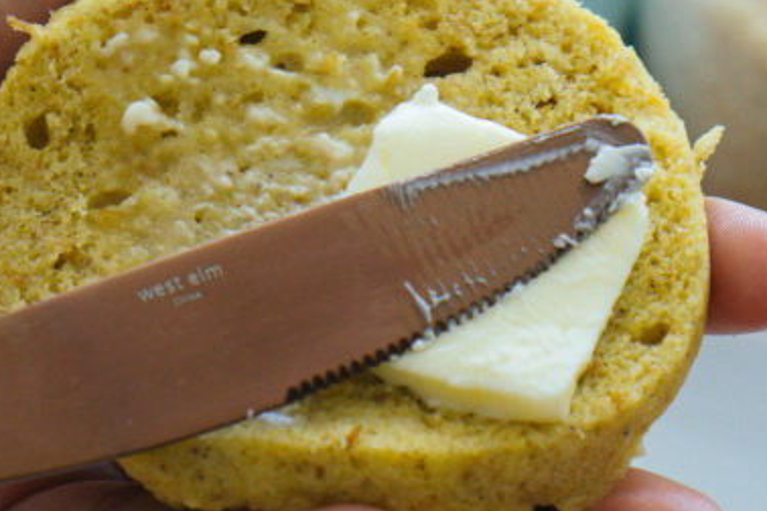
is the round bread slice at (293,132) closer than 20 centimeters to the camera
no
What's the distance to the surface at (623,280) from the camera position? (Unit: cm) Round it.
Maybe 45 centimeters.
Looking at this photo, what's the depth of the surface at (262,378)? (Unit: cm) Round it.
That's 44 centimeters.
